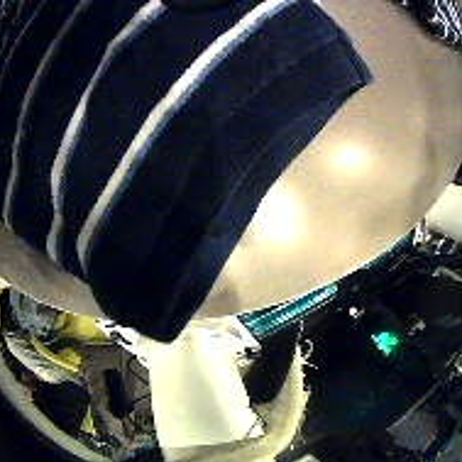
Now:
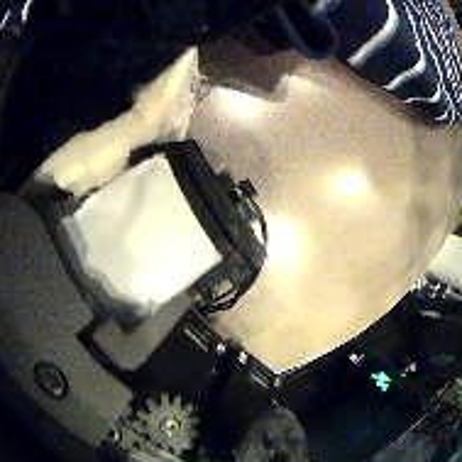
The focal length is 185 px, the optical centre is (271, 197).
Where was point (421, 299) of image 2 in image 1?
[424, 255]
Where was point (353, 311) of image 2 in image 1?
[356, 219]
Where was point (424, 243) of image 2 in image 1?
[433, 159]
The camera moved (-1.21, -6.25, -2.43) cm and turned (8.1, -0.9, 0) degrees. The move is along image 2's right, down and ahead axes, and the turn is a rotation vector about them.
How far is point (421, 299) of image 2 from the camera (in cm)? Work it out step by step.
Match in image 1: (424, 255)
Lens distortion: too large to triangulate
Depth ≈ 28.9 cm
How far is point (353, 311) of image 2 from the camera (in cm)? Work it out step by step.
Match in image 1: (356, 219)
Lens distortion: too large to triangulate
Depth ≈ 12.4 cm
